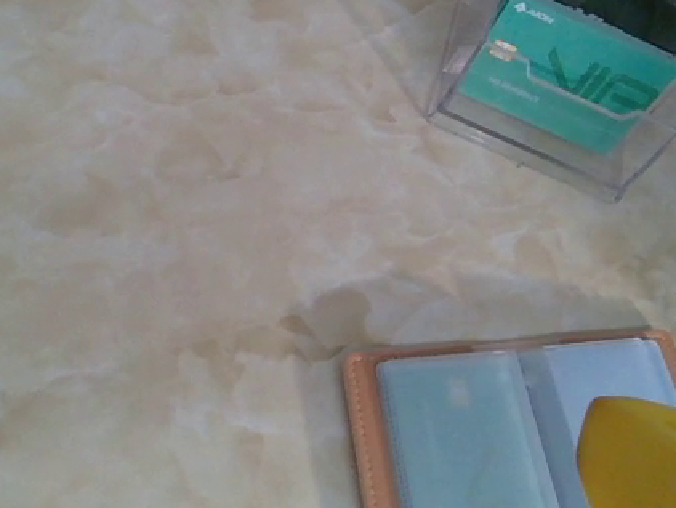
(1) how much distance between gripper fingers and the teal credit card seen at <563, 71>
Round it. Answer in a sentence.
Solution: It measures 27 cm.
